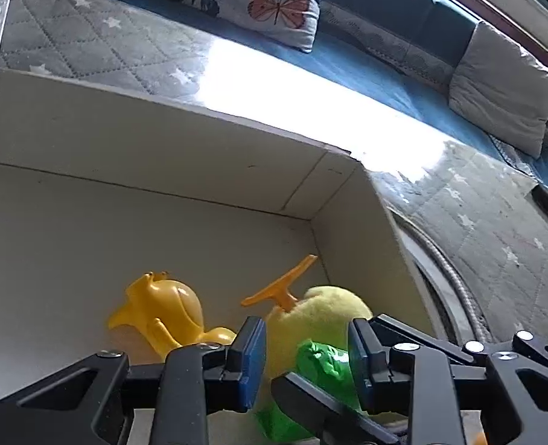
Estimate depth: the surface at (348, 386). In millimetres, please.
Approx. 172 mm.
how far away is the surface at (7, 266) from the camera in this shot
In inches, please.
Approx. 8.3 in.
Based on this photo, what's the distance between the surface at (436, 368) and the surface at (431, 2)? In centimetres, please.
Approx. 196.7 cm.
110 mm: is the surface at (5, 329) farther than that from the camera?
Yes.
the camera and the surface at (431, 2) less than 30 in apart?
No.
